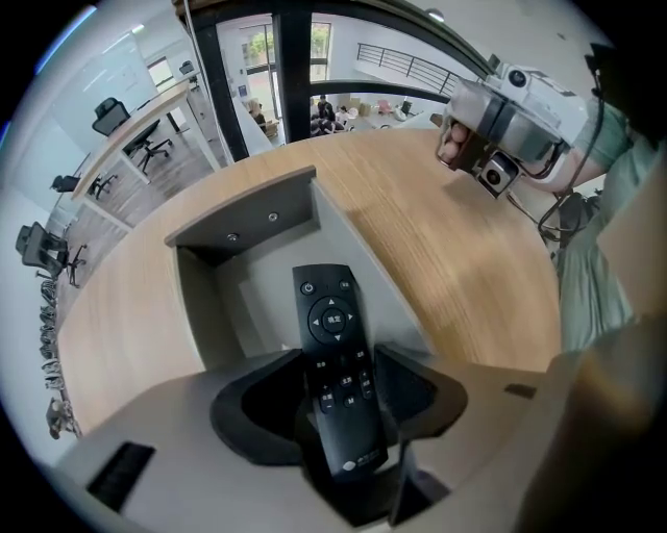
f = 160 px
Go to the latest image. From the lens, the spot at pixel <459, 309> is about 15.6 cm away.
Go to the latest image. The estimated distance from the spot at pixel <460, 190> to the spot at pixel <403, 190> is 13.6 cm.
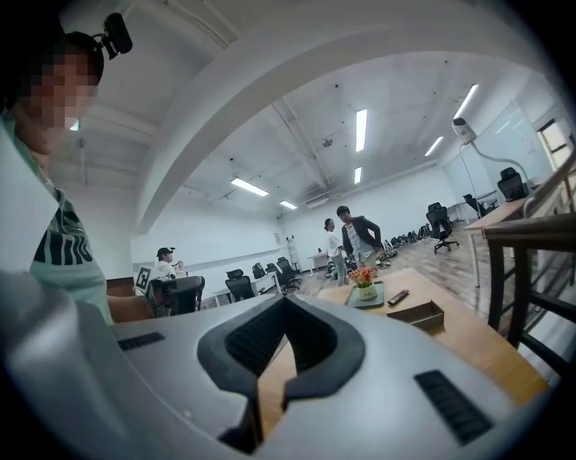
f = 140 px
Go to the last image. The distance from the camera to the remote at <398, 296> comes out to 58.5 cm.
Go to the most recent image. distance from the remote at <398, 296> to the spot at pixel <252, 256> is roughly 435.9 cm
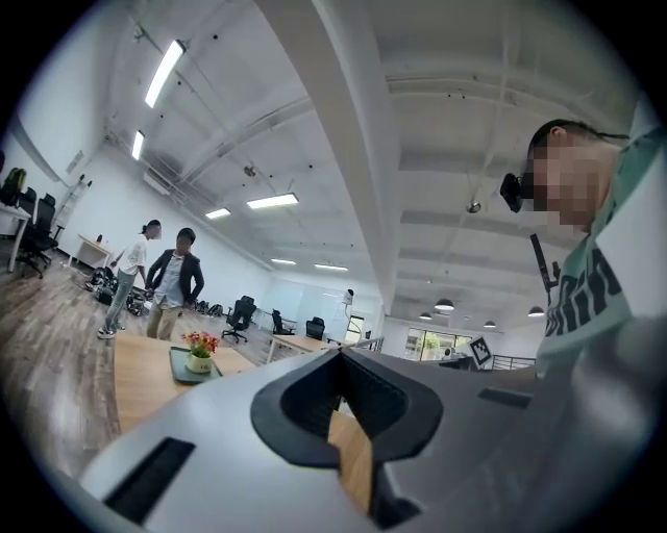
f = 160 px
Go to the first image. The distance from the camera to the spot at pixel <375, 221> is 18.0 cm.
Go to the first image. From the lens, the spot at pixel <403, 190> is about 20.4 cm away.
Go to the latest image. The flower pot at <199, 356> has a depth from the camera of 54.0 cm.
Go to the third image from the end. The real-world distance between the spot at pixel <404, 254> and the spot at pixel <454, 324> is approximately 10.1 cm.
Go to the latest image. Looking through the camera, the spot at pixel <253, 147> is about 230.4 cm away.
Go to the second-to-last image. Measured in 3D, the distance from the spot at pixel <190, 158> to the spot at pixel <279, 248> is 541.0 cm.
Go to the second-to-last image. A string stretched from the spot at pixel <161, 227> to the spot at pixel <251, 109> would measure 290.9 cm.
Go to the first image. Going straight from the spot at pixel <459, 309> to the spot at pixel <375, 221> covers 14.6 cm.
